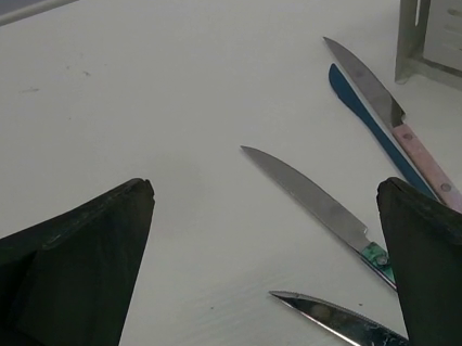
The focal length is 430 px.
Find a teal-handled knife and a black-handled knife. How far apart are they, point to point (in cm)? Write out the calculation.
Teal-handled knife: at (312, 202), depth ≈ 28.7 cm
Black-handled knife: at (348, 325), depth ≈ 23.5 cm
Offset in the image plane ≈ 6.3 cm
Depth offset = 28.7 - 23.5 = 5.2 cm
Straight-line distance = √(offset in the image plane² + depth offset²) = √(6.3² + 5.2²) = 8.2 cm
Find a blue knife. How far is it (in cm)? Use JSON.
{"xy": [367, 120], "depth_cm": 32.1}
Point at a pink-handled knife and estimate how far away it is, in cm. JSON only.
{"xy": [392, 114], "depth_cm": 32.0}
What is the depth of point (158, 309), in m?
0.258
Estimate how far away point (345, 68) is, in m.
0.357
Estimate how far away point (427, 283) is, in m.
0.103
